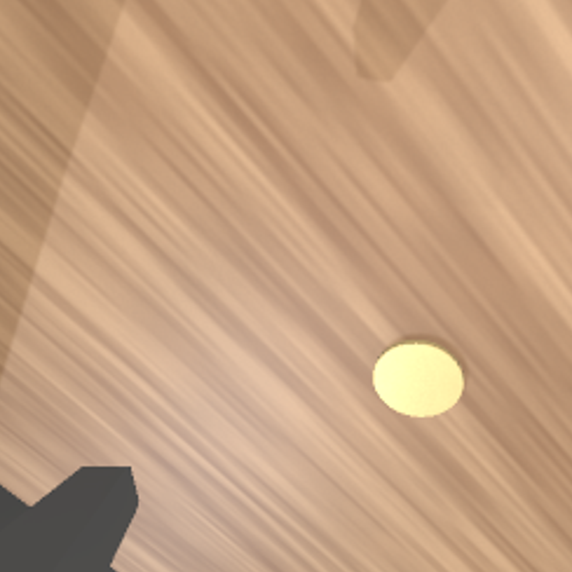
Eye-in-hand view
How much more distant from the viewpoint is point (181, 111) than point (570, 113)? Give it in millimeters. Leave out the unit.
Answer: 25
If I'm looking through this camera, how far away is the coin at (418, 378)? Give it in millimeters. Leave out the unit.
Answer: 140
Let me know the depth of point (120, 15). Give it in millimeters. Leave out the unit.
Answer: 123
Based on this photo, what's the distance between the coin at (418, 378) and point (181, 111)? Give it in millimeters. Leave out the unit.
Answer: 84
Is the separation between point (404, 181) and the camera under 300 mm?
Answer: Yes
